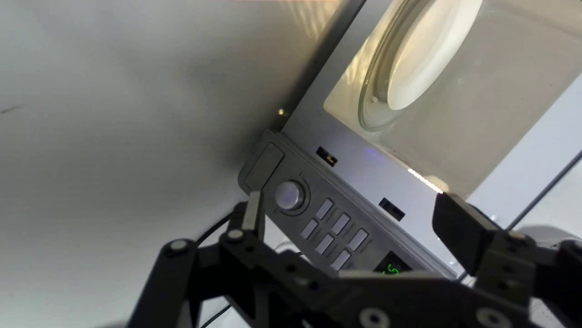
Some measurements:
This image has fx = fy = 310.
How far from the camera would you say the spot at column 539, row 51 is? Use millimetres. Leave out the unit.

473

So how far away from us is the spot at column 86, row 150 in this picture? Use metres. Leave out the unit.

0.240

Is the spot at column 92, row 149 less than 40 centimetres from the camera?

yep

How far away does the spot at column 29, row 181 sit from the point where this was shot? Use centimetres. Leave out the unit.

22.4

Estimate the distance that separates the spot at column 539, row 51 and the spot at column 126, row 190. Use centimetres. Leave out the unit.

59.7

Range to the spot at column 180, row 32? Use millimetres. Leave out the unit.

232

